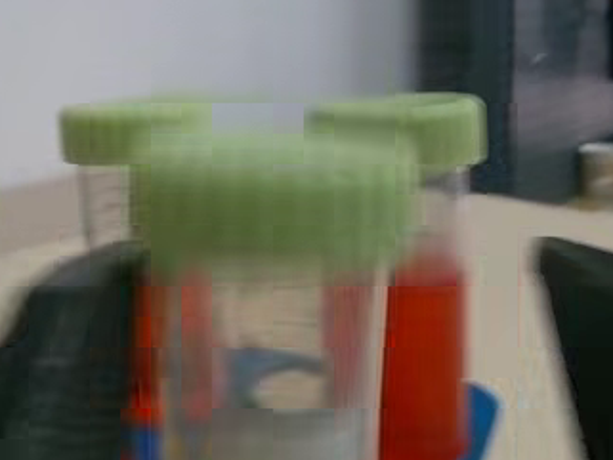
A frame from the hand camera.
The estimated depth of the point at (571, 378) from the camera is 0.09 m.
Measured from the camera, the point at (455, 354) is 0.16 m away.
The camera sees the point at (169, 193) at a depth of 0.09 m.
The depth at the point at (338, 228) is 0.09 m.
The estimated distance from the point at (571, 378) to the point at (67, 346) is 0.06 m.
